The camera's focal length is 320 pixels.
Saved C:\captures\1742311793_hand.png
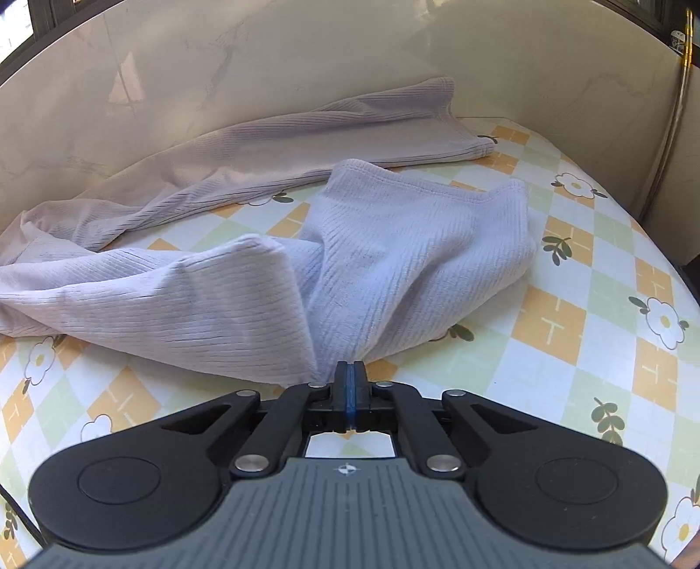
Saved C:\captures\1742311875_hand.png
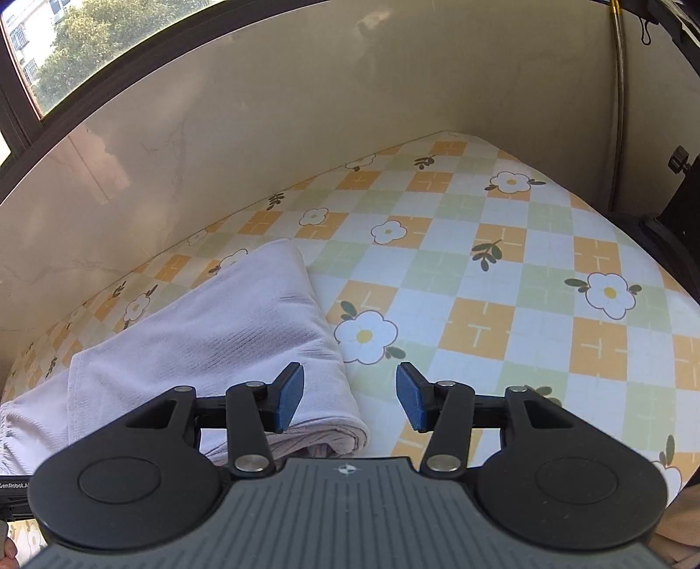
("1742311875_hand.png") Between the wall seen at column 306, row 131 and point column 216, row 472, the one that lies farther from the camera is the wall seen at column 306, row 131.
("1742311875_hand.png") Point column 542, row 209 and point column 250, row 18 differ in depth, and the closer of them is point column 542, row 209.
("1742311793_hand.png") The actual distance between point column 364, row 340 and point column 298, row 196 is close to twenty-one centimetres.
